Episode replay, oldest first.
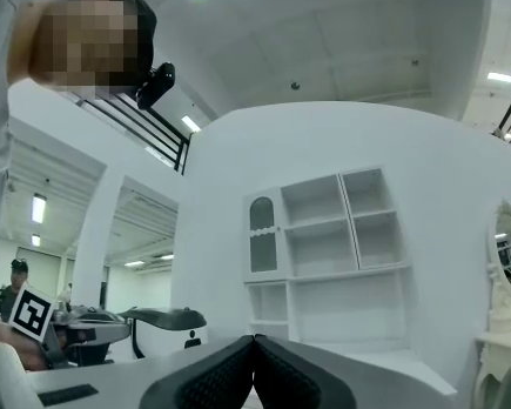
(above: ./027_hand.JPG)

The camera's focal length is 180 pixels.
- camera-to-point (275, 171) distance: 1.67 m.
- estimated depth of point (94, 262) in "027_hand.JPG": 1.15 m.
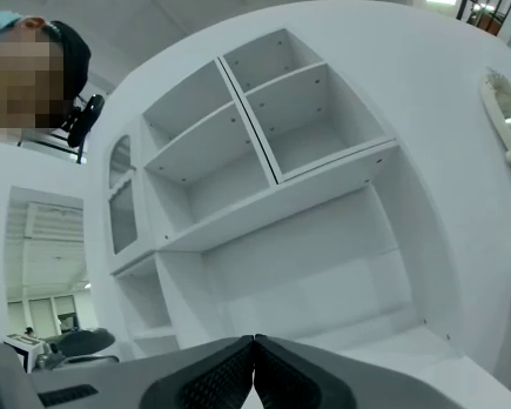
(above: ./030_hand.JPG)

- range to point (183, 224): 0.67 m.
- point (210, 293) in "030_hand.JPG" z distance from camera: 0.62 m.
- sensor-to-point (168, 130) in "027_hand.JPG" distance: 2.73 m.
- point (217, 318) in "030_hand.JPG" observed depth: 0.58 m.
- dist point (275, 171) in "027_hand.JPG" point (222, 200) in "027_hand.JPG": 0.60 m.
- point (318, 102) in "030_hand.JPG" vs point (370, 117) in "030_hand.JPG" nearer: Point (370, 117) in "030_hand.JPG".
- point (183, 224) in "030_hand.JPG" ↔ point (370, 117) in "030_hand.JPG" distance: 0.69 m.
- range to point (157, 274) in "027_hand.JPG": 4.68 m.
